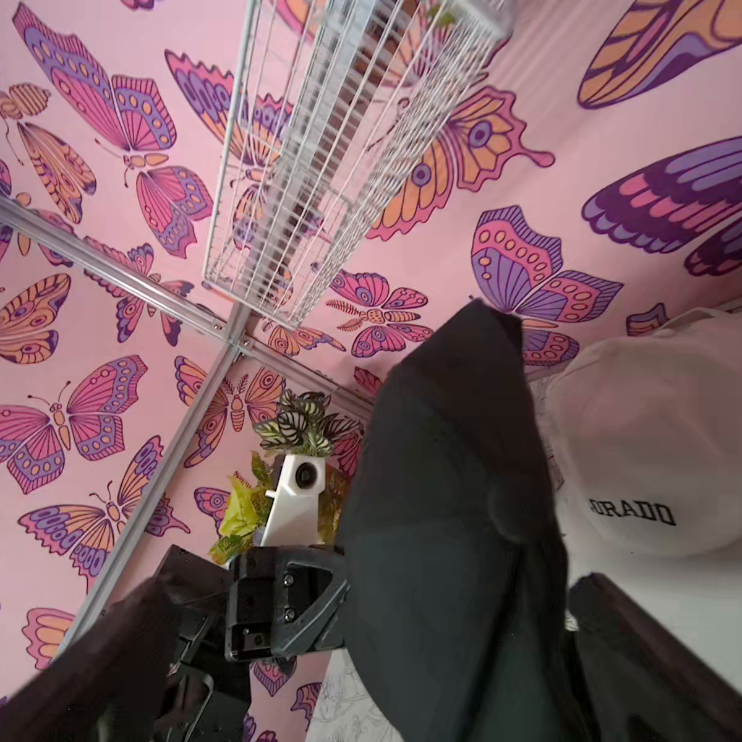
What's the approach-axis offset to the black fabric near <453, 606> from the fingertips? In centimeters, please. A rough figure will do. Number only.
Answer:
3
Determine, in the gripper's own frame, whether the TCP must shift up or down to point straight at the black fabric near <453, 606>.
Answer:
down
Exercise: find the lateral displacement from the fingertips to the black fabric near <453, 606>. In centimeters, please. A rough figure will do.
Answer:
3 right
